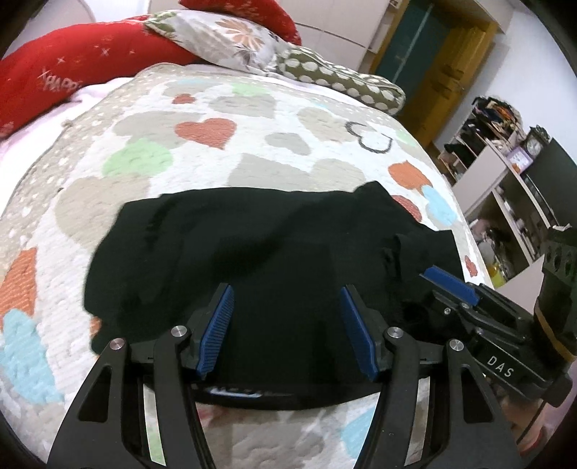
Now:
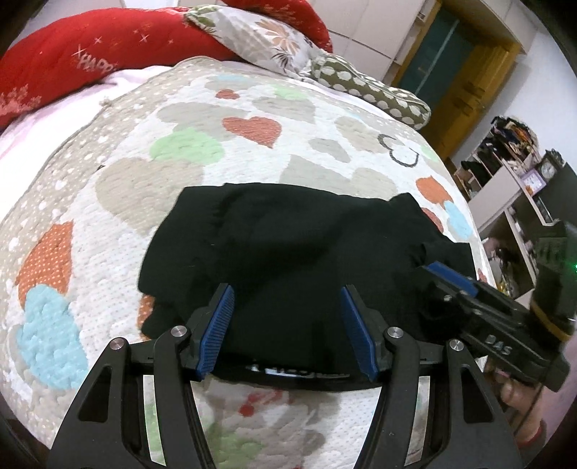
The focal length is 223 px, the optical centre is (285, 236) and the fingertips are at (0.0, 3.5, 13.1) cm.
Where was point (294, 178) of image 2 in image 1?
[243, 178]
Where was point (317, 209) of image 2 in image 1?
[263, 210]
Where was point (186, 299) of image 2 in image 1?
[127, 318]
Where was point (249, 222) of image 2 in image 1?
[182, 233]
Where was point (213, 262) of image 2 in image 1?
[149, 279]
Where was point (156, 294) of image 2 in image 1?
[100, 313]
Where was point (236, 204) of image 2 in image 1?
[169, 215]
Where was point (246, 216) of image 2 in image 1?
[180, 227]
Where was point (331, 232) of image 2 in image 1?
[281, 233]
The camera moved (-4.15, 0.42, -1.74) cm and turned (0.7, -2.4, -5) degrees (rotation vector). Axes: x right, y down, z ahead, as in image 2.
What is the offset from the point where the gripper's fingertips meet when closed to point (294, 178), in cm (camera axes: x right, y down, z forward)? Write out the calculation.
In image 1: (243, 178)
Lens distortion: small
Without the rotation = (243, 178) rotated by (-0.7, 2.4, 5) degrees = (258, 178)
Shift in x = 258 − 294 = -36 px
Pixels from centre = 258 − 285 = -27 px
Depth = (focal length × move right − pixels from centre × move ahead) ÷ shift = (223 × (-4.15) − (-27) × (-1.74)) ÷ (-36) = (-925.45 − 46.98) ÷ (-36) = -972.43 ÷ (-36) = 27.0 cm
Right of the camera ≈ 1.1 cm
Down from the camera ≈ -7.2 cm
Offset = (right, down, depth) − fingertips = (1.1, -7.2, 27.0) − (0.0, 3.5, 13.1) = (1.1, -10.7, 13.9) cm
Would the fingertips close on that exact spot? no
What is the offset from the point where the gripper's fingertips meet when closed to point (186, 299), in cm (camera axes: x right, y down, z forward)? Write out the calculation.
In image 1: (127, 318)
Lens distortion: too large to triangulate
Estimated depth ≈ 12.4 cm
Right of the camera ≈ -6.1 cm
Down from the camera ≈ 3.9 cm
Offset = (right, down, depth) − fingertips = (-6.1, 3.9, 12.4) − (0.0, 3.5, 13.1) = (-6.1, 0.4, -0.7) cm
Would the fingertips close on that exact spot? no
